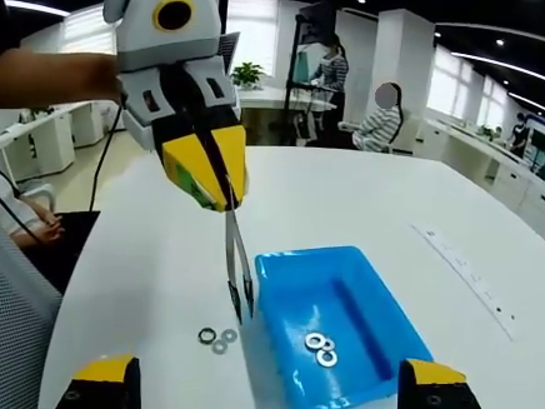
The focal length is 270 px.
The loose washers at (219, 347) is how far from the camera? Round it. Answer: 22 centimetres or so.
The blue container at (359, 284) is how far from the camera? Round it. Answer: 27 centimetres or so.
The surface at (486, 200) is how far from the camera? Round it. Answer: 69 centimetres or so.
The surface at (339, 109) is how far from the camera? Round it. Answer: 238 centimetres or so.
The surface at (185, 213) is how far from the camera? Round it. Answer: 42 centimetres or so.
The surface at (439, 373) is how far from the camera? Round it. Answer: 7 centimetres or so.
